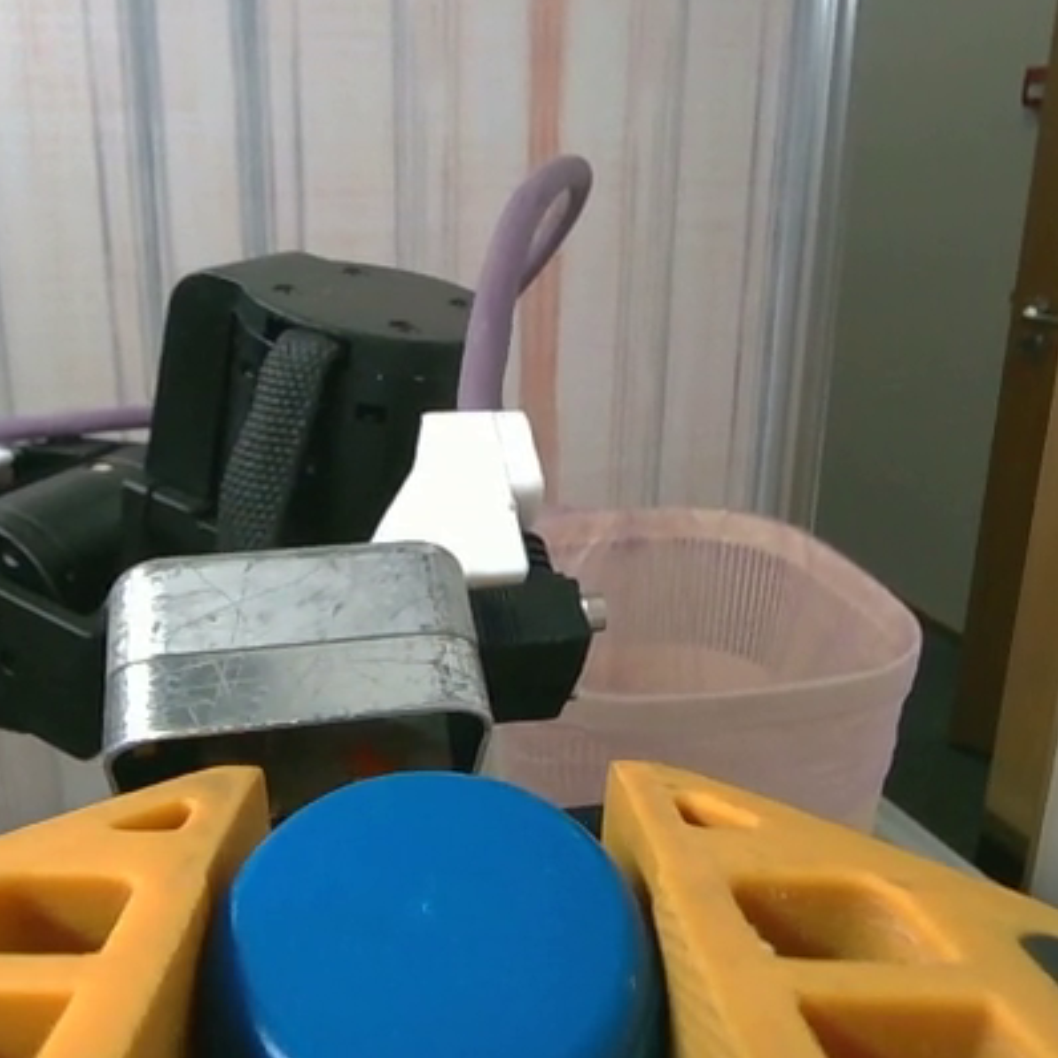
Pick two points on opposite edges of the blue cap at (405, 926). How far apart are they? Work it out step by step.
Real span ≈ 2.9 cm
Endpoints: (224, 926), (641, 926)
Span in pixels = 641 - 224 = 417 px
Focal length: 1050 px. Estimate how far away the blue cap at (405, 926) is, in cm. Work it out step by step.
Distance = focal length * real span / span in pixels = 1050 * 2.9 / 417 = 7.3 cm
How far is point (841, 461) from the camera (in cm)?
312.4
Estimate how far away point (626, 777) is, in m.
0.088
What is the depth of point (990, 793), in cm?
88.3
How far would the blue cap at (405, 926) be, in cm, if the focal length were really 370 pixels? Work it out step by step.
Distance = focal length * real span / span in pixels = 370 * 2.9 / 417 = 2.6 cm
